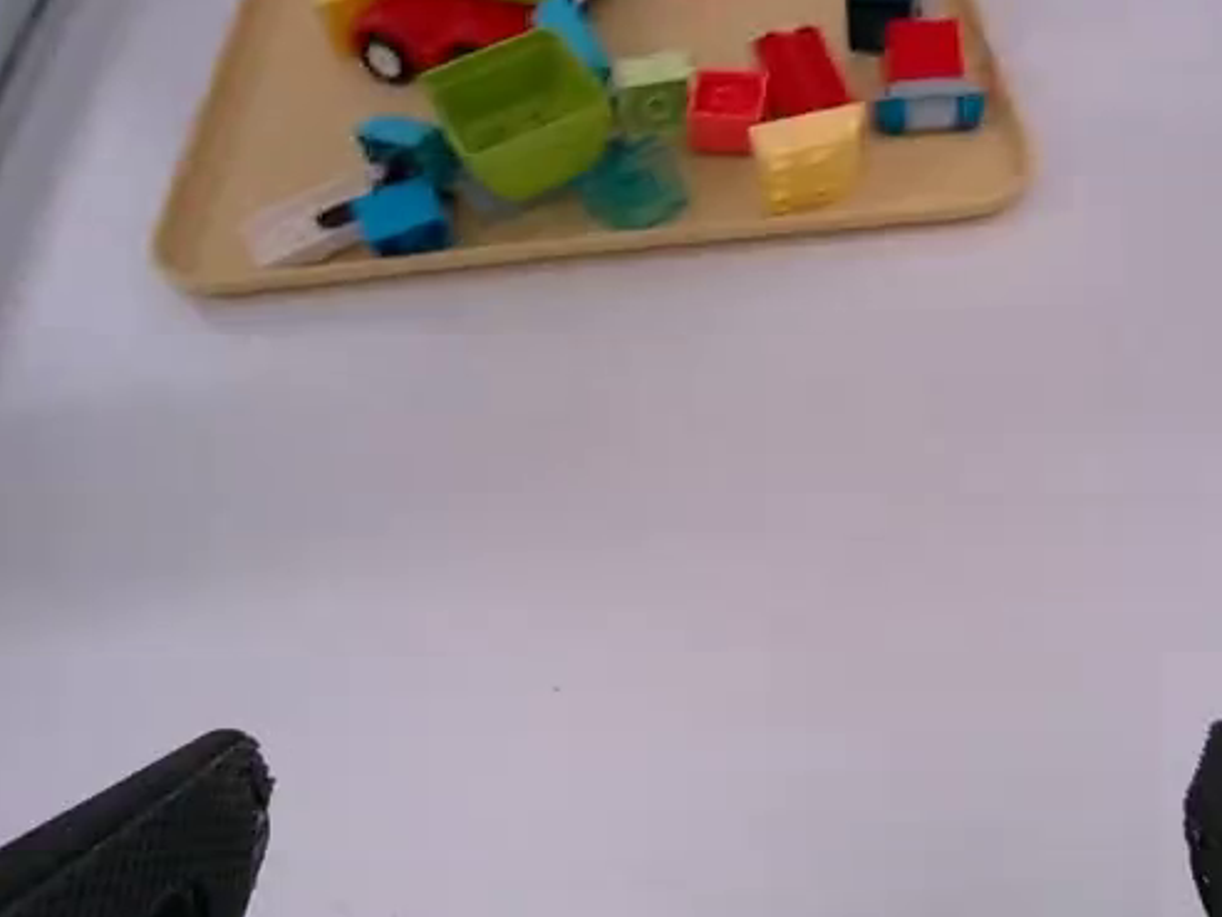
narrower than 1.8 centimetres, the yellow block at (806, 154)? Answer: No.
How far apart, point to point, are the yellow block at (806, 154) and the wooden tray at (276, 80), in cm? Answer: 29.0 centimetres.
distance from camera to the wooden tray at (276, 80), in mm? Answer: 493 millimetres.
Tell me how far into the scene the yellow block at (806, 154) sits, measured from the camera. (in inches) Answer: 15.4 inches.
